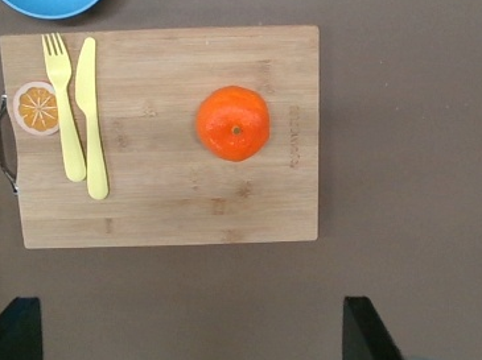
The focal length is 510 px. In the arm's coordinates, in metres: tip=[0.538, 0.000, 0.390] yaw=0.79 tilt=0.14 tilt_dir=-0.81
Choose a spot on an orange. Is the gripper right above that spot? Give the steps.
Orange: at (231, 119)
Spot straight below the gripper: (216, 98)
Offset right in the image ≈ 0.014 m
Offset up in the image ≈ -0.017 m
Image right, in the arm's axes = (cos(yaw), sin(yaw)) = (cos(0.79), sin(0.79)) = (0.704, 0.710)
Image up, in the arm's axes = (-sin(yaw), cos(yaw)) = (-0.710, 0.704)
Move = offset right × image right + offset up × image up = 0.014 × (0.704, 0.710) + (-0.017) × (-0.710, 0.704) = (0.022, -0.002) m
Goal = tip + move = (0.538, 0.000) + (0.022, -0.002) = (0.560, -0.002) m
Length of the move = √(0.022² + (-0.002)²) = 0.022 m
Lined up (within 0.02 m)? 0.022 ≥ 0.02, so no
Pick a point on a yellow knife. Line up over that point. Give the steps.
Yellow knife: at (85, 73)
Spot straight below the gripper: (216, 98)
Offset right in the image ≈ -0.137 m
Offset up in the image ≈ 0.022 m
Image right, in the arm's axes = (cos(yaw), sin(yaw)) = (cos(0.79), sin(0.79)) = (0.704, 0.710)
Image up, in the arm's axes = (-sin(yaw), cos(yaw)) = (-0.710, 0.704)
Move = offset right × image right + offset up × image up = -0.137 × (0.704, 0.710) + 0.022 × (-0.710, 0.704) = (-0.112, -0.082) m
Goal = tip + move = (0.538, 0.000) + (-0.112, -0.082) = (0.426, -0.082) m
Length of the move = √((-0.112)² + (-0.082)²) = 0.139 m
Lined up already (within 0.02 m)? 0.139 ≥ 0.02, so no
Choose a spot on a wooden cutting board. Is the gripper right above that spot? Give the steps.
Wooden cutting board: at (176, 195)
Spot straight below the gripper: (216, 98)
Offset right in the image ≈ -0.048 m
Offset up in the image ≈ -0.115 m
Image right, in the arm's axes = (cos(yaw), sin(yaw)) = (cos(0.79), sin(0.79)) = (0.704, 0.710)
Image up, in the arm's axes = (-sin(yaw), cos(yaw)) = (-0.710, 0.704)
Move = offset right × image right + offset up × image up = -0.048 × (0.704, 0.710) + (-0.115) × (-0.710, 0.704) = (0.048, -0.115) m
Goal = tip + move = (0.538, 0.000) + (0.048, -0.115) = (0.586, -0.115) m
Length of the move = √(0.048² + (-0.115)²) = 0.125 m
Lined up (within 0.02 m)? 0.125 ≥ 0.02, so no
